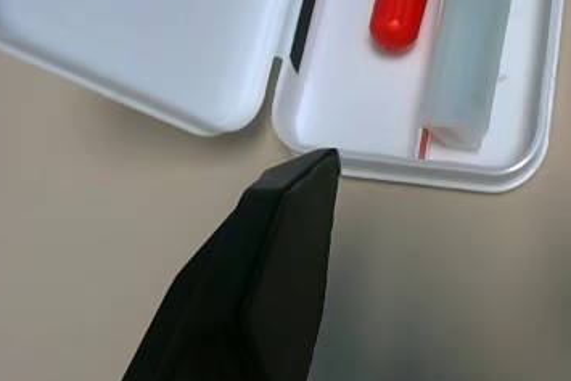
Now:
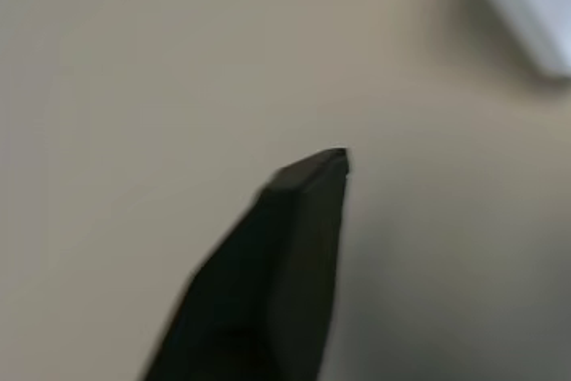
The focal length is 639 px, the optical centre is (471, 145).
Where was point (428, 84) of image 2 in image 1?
[105, 178]
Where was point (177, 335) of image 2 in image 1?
on the gripper
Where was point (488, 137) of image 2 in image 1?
[178, 215]
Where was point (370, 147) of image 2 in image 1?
[55, 264]
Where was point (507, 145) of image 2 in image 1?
[199, 217]
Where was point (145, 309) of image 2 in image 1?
out of view
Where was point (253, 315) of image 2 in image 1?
on the gripper
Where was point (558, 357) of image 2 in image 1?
out of view
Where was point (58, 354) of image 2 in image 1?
out of view
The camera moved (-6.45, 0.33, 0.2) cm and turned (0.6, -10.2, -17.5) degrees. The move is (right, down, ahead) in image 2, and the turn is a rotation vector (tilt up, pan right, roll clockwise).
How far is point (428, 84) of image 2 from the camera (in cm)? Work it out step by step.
Match in image 1: (105, 178)
Lens distortion: small
Without the rotation = (105, 178) rotated by (-0.6, 10.2, 17.5) degrees = (247, 95)
Disparity in x = 247 - 428 = -181 px
Pixels from centre = 247 - 471 = -224 px
Depth = (focal length * move right - pixels from centre * move ahead) / disparity = (639 * (-6.45) - (-224) * 0.2) / (-181) = (-4121.55 - (-44.8)) / (-181) = -4076.75 / (-181) = 22.5 cm
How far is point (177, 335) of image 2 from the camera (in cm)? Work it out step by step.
Match in image 1: it moves with the camera, so can't triangulate
Depth by eye ≈ 7.9 cm
